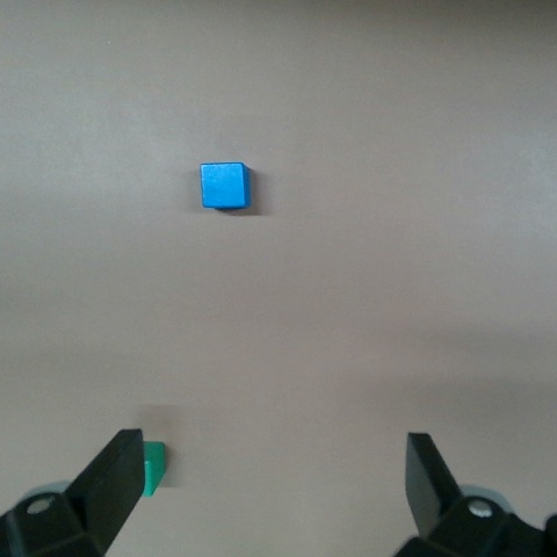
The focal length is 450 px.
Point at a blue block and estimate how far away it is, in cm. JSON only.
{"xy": [225, 180], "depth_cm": 50.9}
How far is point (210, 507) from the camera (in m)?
0.616
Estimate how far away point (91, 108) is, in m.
0.542
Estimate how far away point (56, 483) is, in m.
0.608
